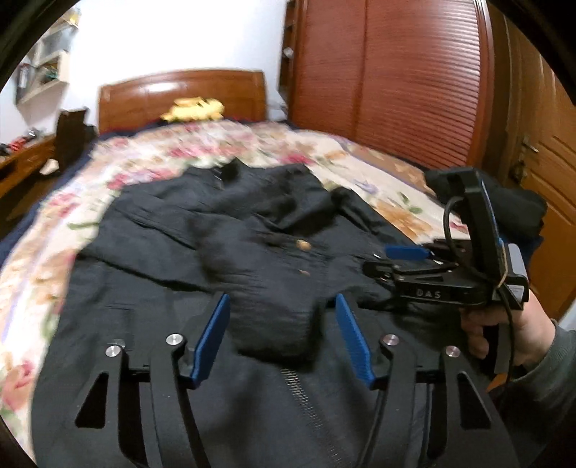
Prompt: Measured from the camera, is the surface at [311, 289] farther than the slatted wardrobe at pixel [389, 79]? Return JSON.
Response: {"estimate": false}

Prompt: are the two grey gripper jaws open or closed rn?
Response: open

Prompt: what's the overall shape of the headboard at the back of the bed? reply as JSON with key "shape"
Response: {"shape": "rectangular"}

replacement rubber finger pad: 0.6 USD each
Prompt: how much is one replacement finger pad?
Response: 0.6 USD

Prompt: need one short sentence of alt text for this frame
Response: Dark clothing spread out on a bed with a floral sheet, seen from behind a two-jaw gripper.

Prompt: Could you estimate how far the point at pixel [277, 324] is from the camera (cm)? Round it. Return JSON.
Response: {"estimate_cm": 14}

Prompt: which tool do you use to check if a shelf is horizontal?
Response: a spirit level

